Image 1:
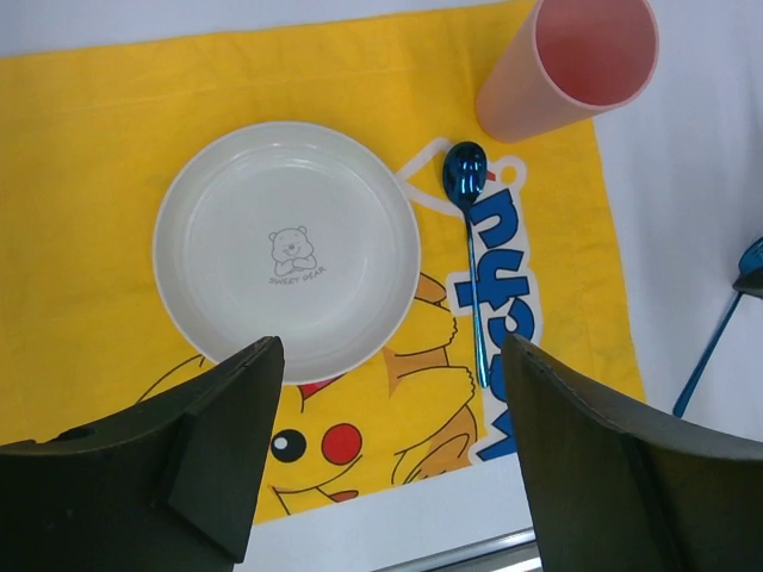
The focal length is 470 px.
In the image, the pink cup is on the right.
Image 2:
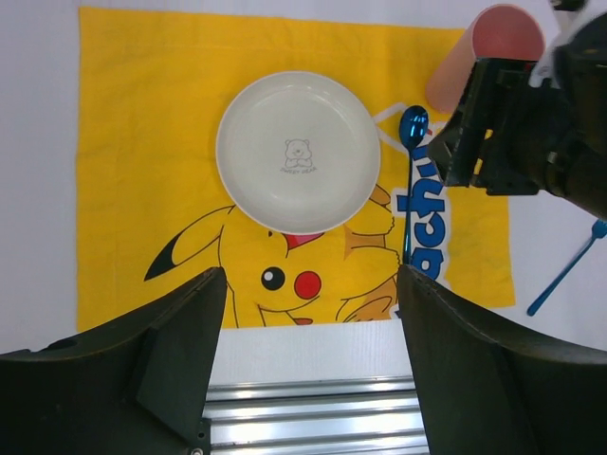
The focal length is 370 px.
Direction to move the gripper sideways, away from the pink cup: left.
